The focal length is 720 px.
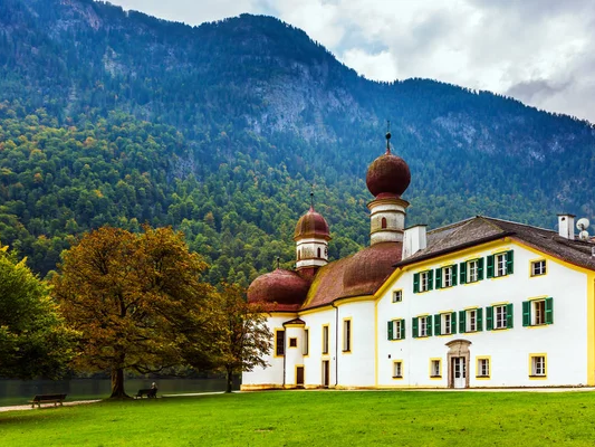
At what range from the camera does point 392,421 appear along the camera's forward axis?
18.4 m

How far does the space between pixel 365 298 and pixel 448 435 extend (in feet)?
100

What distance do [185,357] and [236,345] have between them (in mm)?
10088

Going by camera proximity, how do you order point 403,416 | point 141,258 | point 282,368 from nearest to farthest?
point 403,416 → point 141,258 → point 282,368

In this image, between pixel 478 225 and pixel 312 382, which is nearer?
pixel 478 225

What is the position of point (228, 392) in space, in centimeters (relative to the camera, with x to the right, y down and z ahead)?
(-456, 1114, 4774)

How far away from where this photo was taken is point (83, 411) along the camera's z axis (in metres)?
29.3

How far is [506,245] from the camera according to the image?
3380 centimetres

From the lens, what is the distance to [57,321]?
27431mm

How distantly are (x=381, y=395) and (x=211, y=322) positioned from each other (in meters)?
11.2

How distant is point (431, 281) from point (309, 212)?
86.7 ft

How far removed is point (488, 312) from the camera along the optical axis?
34437 millimetres

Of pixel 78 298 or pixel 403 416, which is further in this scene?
pixel 78 298

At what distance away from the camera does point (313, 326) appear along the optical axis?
5361 cm

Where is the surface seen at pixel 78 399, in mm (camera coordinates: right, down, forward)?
(-13664, 10985, 45438)

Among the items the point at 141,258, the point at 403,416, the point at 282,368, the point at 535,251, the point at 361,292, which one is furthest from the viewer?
the point at 282,368

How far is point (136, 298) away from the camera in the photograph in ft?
120

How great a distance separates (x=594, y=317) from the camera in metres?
28.6

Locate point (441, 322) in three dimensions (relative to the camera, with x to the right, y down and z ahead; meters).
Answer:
(7.60, 5.22, 38.06)

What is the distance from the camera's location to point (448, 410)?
2002cm

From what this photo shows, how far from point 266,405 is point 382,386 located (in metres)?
16.4

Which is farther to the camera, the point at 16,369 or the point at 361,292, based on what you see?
the point at 361,292

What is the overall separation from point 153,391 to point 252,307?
1103 centimetres
